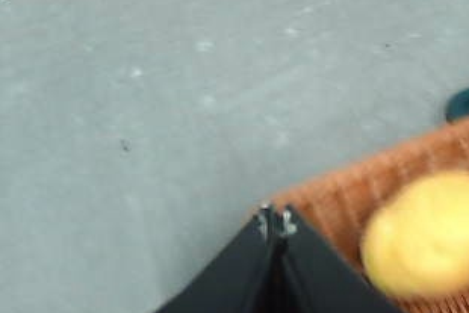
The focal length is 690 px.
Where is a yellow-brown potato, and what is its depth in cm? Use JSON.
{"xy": [448, 232], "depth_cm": 37.9}
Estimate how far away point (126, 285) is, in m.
0.474
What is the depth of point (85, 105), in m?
0.606
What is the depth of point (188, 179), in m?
0.529
